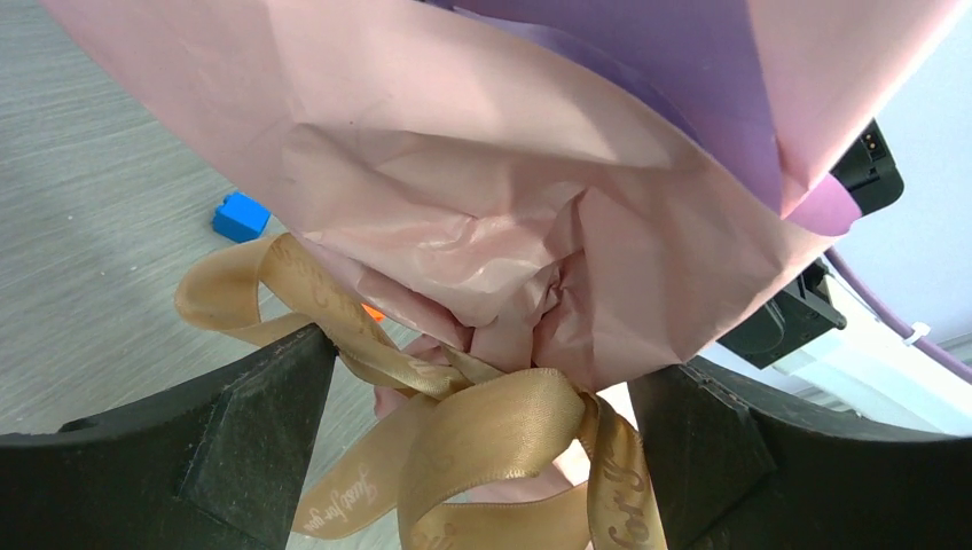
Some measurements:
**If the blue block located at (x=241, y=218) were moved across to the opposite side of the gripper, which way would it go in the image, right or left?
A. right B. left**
A

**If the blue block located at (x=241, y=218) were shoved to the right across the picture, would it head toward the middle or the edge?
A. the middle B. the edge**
A

